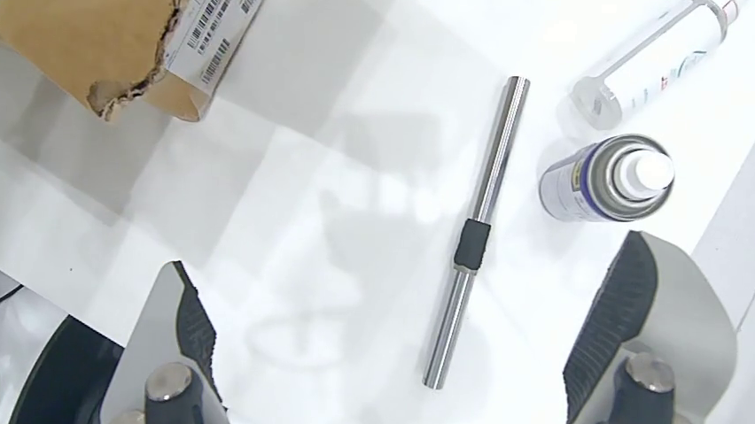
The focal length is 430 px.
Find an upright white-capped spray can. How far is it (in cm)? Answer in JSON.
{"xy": [607, 181], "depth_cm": 21.1}
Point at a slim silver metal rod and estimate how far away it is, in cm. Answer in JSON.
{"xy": [489, 192], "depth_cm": 30.3}
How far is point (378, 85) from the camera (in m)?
0.311
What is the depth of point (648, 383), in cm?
7.3
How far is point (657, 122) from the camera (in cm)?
30.3
